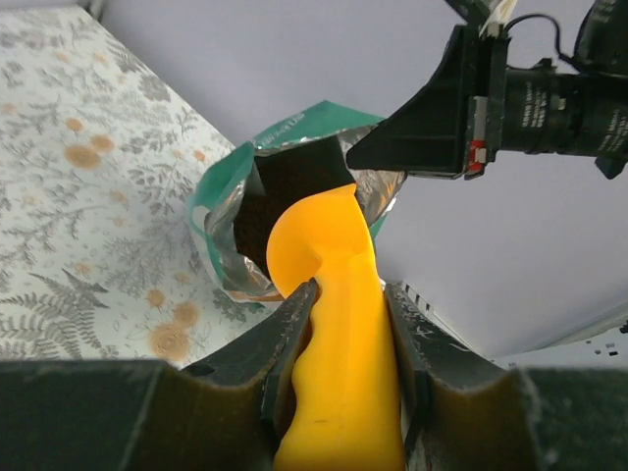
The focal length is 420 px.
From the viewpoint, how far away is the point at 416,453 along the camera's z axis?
7.4 cm

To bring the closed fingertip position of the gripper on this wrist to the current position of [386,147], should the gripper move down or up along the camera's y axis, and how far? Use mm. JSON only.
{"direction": "up", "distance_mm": 83}

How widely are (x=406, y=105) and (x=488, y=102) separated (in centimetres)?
5.7

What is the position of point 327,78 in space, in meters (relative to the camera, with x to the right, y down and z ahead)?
(0.023, -0.256, 0.693)

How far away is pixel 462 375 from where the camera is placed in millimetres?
69

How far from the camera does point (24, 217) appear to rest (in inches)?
18.60

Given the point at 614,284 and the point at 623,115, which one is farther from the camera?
the point at 614,284

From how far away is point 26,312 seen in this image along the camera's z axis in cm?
42.0

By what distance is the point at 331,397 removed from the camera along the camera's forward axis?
81 mm

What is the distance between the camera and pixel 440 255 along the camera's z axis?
2.596ft

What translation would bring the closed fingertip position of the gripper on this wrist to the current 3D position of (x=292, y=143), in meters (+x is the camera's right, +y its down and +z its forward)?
(-0.027, -0.085, 0.153)

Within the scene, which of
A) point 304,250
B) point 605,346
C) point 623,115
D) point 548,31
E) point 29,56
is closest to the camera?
point 304,250

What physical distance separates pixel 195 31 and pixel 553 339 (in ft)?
2.88

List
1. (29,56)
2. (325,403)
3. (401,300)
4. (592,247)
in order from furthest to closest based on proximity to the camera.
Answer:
(592,247) > (29,56) > (401,300) > (325,403)

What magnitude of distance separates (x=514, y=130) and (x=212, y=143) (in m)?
0.56

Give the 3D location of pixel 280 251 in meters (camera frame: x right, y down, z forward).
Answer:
(-0.014, 0.007, 0.185)

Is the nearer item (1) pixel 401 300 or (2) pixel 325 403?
(2) pixel 325 403

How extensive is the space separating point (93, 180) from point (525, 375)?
0.60 meters

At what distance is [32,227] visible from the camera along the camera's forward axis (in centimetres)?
47.1

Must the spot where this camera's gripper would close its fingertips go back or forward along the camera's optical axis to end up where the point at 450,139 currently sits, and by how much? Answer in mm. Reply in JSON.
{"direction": "forward", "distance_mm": 136}

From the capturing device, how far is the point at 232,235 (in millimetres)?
332

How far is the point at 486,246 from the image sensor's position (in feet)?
2.46

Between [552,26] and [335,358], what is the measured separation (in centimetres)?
63.4

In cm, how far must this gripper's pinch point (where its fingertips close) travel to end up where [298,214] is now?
5.3

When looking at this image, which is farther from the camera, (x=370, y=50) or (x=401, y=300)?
(x=370, y=50)

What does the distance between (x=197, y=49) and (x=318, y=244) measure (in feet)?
2.23

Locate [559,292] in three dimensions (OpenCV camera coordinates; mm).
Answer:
(465, 108, 750)
